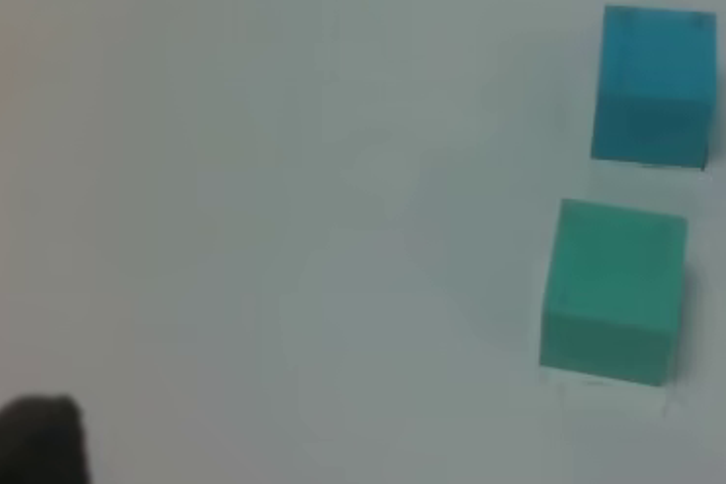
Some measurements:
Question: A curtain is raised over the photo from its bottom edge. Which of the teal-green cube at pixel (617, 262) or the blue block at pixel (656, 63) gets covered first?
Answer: The teal-green cube.

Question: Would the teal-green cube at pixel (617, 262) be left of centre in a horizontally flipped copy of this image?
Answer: Yes.

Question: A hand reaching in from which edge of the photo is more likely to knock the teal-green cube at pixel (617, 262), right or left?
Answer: Right.

